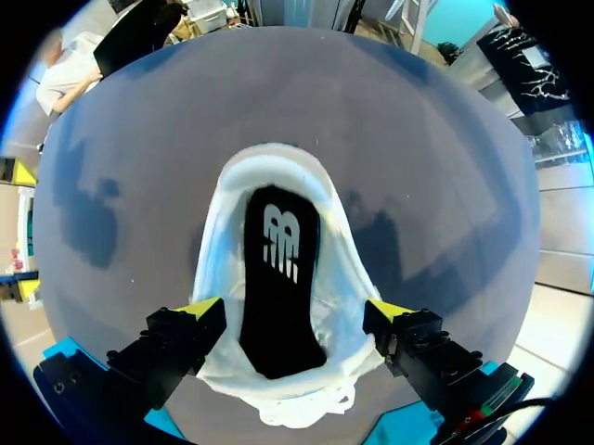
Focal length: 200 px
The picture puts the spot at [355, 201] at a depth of 7.6 inches.
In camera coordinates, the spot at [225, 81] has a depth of 7.3 inches.
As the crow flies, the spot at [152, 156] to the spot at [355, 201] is 9.7 inches.
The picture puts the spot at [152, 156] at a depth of 7.2 inches.
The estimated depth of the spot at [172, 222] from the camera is 7.3 inches.
